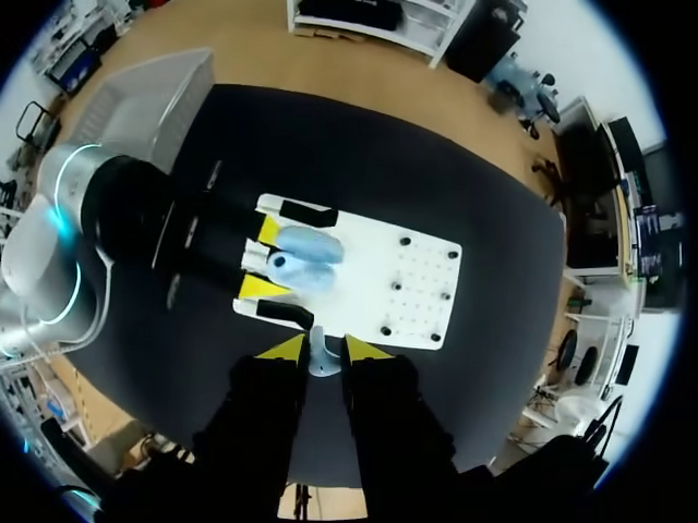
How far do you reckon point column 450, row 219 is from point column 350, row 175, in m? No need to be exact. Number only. 0.16
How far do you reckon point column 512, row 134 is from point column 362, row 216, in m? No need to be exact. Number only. 1.90
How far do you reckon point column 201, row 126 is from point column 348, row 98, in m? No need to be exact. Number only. 1.14
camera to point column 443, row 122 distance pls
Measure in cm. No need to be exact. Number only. 117
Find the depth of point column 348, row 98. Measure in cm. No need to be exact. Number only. 112
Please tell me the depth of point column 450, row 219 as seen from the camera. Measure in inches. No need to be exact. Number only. 12
